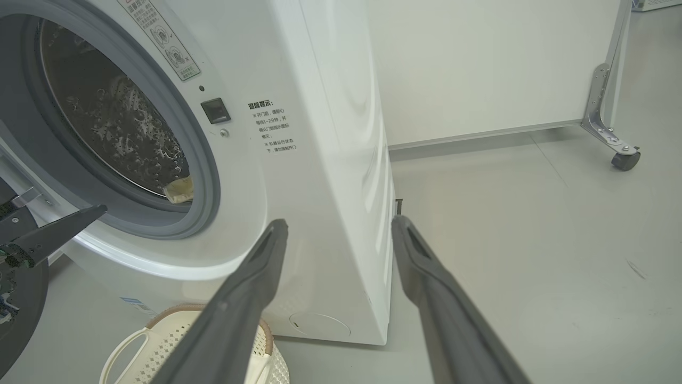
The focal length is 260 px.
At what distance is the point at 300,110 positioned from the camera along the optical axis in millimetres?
212

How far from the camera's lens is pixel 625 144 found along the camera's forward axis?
25.97 inches

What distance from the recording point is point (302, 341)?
52.6 centimetres

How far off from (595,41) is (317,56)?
0.833 m

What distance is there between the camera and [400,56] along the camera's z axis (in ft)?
2.399

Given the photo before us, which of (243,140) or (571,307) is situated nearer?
(243,140)

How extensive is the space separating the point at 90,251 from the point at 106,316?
1.477 feet

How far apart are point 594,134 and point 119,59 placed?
3.454 ft

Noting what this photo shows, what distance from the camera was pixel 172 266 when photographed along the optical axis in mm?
451

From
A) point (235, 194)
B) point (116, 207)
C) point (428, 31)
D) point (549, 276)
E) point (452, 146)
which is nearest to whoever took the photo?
point (235, 194)

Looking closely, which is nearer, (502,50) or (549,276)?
(549,276)

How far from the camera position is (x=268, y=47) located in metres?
0.188

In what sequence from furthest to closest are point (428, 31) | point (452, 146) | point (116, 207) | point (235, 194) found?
point (452, 146) > point (428, 31) > point (116, 207) > point (235, 194)

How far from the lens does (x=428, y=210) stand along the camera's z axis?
736 mm

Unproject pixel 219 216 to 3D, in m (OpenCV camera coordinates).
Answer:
(-0.159, 0.038, 0.348)

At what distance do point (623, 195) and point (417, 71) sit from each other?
1.962ft

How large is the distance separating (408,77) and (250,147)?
25.39 inches

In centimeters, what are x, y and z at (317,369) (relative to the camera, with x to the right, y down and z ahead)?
(-4.0, 33.3, 47.8)

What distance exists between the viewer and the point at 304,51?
8.22 inches

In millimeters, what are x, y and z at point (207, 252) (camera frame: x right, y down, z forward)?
(-206, 99, 409)

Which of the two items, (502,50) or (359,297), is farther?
(502,50)

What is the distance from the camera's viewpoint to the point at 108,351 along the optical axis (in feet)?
2.060

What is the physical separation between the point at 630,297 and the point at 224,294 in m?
0.678
